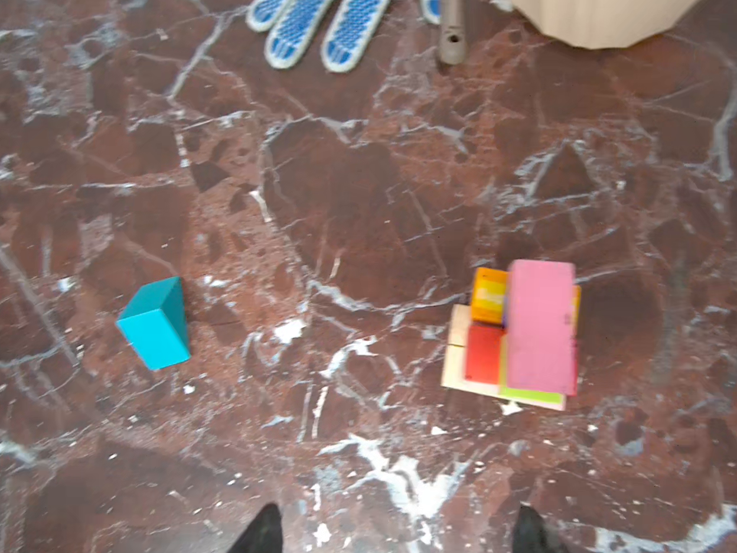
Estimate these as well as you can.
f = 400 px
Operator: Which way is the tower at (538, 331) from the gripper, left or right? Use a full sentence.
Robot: Measured against the claw, the tower at (538, 331) lies right.
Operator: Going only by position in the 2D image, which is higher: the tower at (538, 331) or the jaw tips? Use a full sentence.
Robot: In the 2D image, the tower at (538, 331) appears higher than the jaw tips.
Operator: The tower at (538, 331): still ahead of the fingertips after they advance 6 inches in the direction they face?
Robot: no
